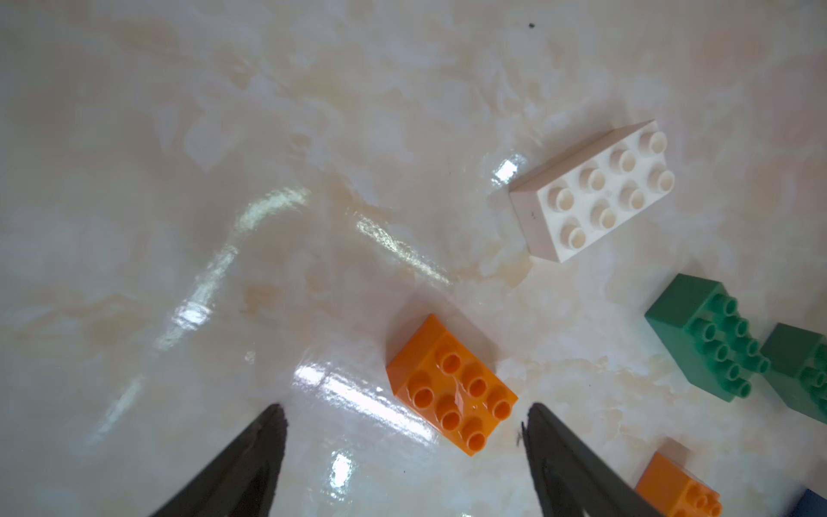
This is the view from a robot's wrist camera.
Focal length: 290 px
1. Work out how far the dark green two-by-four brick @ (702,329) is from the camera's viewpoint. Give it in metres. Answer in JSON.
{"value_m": 0.142}
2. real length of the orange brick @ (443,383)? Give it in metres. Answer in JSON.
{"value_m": 0.052}
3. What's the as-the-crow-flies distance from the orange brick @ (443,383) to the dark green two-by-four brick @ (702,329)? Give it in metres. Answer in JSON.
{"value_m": 0.132}
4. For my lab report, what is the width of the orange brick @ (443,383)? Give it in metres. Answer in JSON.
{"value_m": 0.031}
